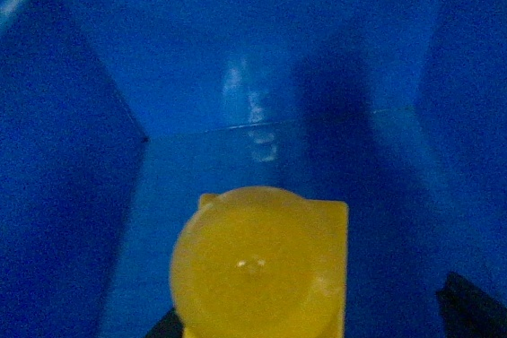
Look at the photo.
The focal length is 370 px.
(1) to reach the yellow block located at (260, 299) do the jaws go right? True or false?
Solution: false
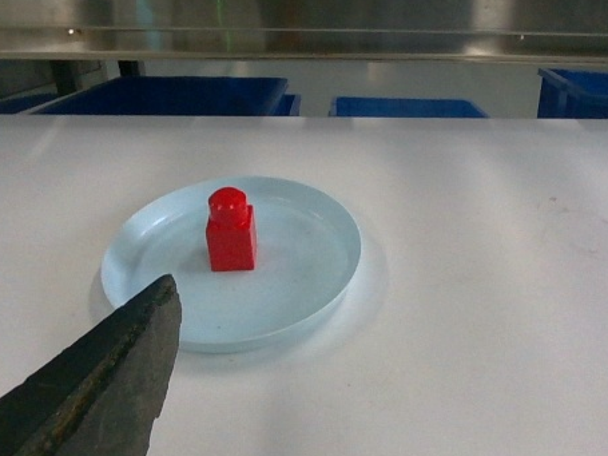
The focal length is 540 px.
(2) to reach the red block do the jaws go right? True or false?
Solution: false
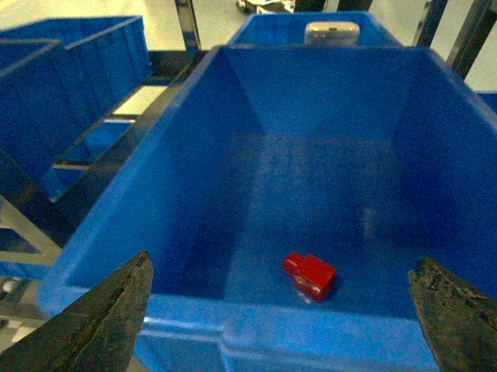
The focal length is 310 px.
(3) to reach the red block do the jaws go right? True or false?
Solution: true
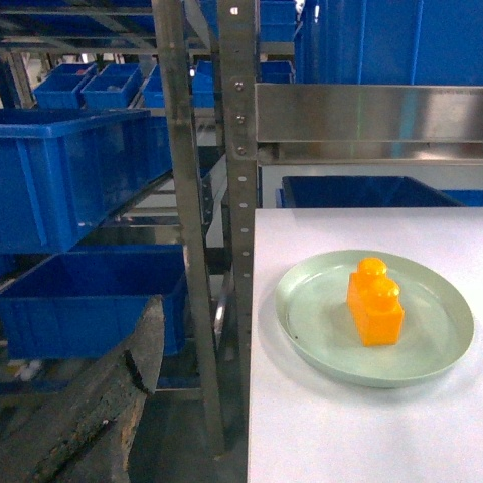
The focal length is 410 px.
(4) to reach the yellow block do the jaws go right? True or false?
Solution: true
